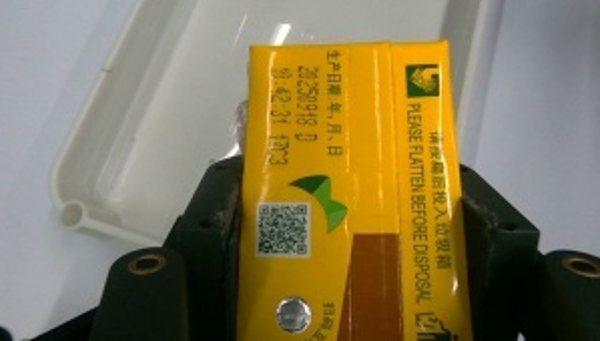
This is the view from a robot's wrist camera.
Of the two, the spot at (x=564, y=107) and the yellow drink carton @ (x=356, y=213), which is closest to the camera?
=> The yellow drink carton @ (x=356, y=213).
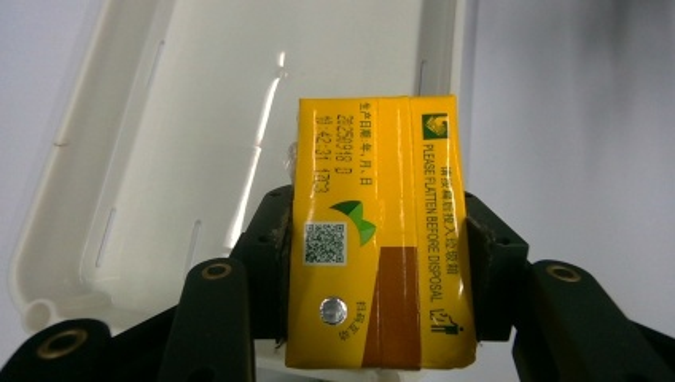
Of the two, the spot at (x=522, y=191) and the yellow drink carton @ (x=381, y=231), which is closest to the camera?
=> The yellow drink carton @ (x=381, y=231).
